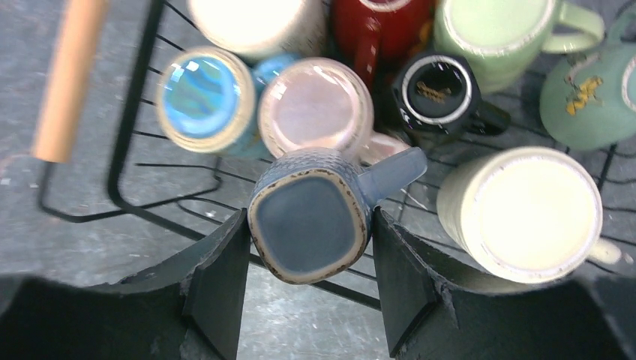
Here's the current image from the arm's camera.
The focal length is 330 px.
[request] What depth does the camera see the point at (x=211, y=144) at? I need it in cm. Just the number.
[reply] 25.1
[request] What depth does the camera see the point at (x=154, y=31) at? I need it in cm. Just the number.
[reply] 24.7
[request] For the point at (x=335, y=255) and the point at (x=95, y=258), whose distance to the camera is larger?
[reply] point at (x=95, y=258)
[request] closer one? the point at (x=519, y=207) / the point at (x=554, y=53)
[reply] point at (x=519, y=207)
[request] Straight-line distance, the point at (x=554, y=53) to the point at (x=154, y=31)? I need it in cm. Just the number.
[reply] 38.0
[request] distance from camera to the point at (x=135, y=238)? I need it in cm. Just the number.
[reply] 41.8
